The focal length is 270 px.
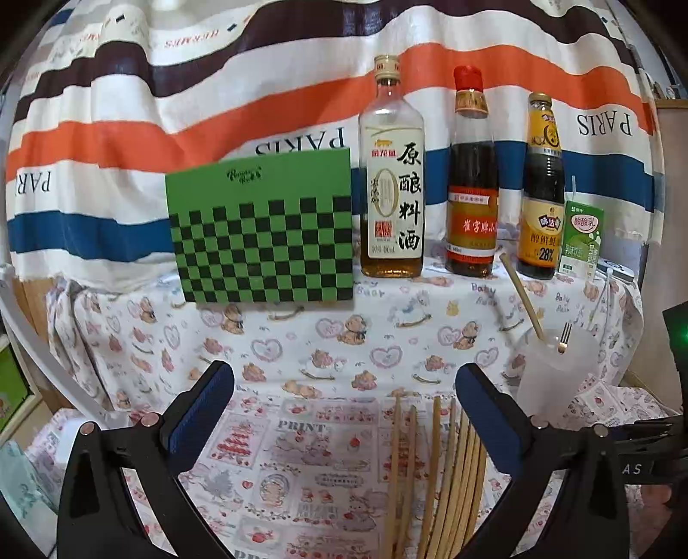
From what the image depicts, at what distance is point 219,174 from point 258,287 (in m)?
0.107

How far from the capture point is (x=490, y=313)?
0.263 meters

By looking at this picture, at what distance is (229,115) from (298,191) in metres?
0.152

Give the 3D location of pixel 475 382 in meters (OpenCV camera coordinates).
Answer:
(0.050, 0.036, 0.086)

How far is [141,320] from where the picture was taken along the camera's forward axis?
0.895 feet

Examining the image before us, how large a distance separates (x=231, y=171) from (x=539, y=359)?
13.55 inches

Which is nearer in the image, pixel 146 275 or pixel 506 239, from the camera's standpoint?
pixel 146 275

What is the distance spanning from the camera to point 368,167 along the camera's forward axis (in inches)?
9.50

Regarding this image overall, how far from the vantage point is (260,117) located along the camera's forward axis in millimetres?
255

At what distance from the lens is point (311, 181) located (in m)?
0.194

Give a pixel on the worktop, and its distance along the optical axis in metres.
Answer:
[327,456], 0.223 metres

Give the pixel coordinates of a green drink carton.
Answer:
(581, 241)

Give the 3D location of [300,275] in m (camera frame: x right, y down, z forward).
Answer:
(-0.036, -0.010, 0.227)

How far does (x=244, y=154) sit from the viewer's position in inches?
11.66

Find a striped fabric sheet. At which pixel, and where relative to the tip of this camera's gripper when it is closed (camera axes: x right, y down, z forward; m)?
(172, 108), offset (-0.212, -0.259, 0.091)

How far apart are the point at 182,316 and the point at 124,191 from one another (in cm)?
17.5

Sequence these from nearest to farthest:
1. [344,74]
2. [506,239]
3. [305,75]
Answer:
[305,75] < [344,74] < [506,239]

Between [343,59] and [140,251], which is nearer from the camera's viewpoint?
[343,59]

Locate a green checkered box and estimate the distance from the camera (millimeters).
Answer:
(262, 228), 209 millimeters

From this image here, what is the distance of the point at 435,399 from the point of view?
290 millimetres

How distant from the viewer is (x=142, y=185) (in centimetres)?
23.7
